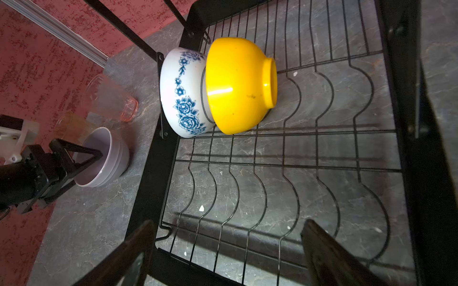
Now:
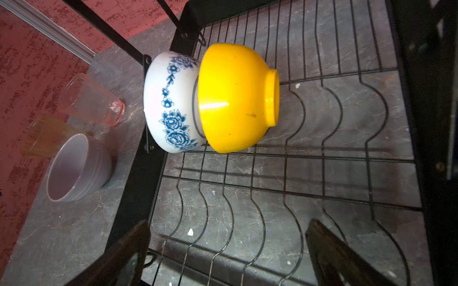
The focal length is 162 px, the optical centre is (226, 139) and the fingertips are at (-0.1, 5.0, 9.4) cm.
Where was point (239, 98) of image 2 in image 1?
[241, 83]
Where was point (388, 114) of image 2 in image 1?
[374, 92]
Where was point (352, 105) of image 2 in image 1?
[344, 88]
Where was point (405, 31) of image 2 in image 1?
[387, 17]
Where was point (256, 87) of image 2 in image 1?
[255, 72]
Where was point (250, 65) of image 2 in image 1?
[249, 54]
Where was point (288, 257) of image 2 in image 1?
[288, 223]
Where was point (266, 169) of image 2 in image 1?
[268, 149]
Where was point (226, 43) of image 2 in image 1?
[228, 37]
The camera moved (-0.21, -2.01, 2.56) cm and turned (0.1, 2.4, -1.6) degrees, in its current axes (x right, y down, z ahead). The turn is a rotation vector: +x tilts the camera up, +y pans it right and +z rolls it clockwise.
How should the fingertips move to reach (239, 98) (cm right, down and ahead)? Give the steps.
Match in image 1: (241, 83)
Lens distortion: small, but non-square pixels can throw off triangulation
Estimated depth ≈ 13.3 cm
Right of the camera ≈ 1.1 cm
Down from the camera ≈ -3.1 cm
From the fingertips = (right, down, depth) − fingertips = (1.1, -3.1, 13.3) − (-0.1, 5.0, 9.4) = (1.2, -8.1, 3.9) cm
Is that point where the fingertips would close? no
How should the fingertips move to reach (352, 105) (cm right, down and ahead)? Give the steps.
Match in image 1: (344, 88)
Lens distortion: small
With the camera's turn undone = (344, 88) rotated by (-0.1, -2.4, 1.6) degrees = (335, 93)
Disparity in x = 335 − 352 = -17 px
Pixels from centre = 335 − 226 = 109 px
Depth = (focal length × move right − pixels from centre × move ahead) ÷ disparity = (162 × (-0.21) − 109 × 2.56) ÷ (-17) = (-34.02 − 279.04) ÷ (-17) = -313.06 ÷ (-17) = 18.4 cm
Right of the camera ≈ 14.5 cm
Down from the camera ≈ -3.6 cm
From the fingertips = (right, down, depth) − fingertips = (14.5, -3.6, 18.4) − (-0.1, 5.0, 9.4) = (14.6, -8.6, 9.0) cm
Is that point where the fingertips would close? no
